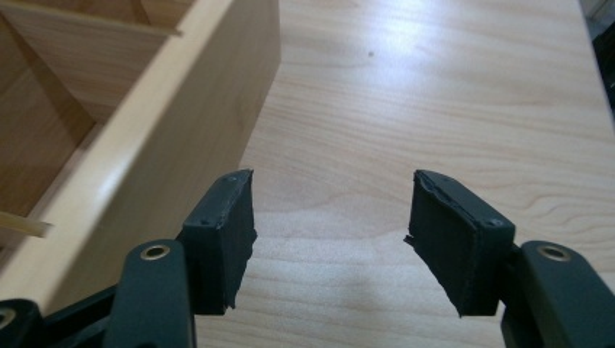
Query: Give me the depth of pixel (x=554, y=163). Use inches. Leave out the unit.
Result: 6.7
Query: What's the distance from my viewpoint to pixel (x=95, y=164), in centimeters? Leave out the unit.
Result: 7.7
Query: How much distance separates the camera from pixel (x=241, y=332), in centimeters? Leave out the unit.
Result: 12.5
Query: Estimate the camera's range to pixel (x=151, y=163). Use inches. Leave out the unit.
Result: 3.4
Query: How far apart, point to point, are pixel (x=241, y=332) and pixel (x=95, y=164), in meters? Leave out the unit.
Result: 0.086
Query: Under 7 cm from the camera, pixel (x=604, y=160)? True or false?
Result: false
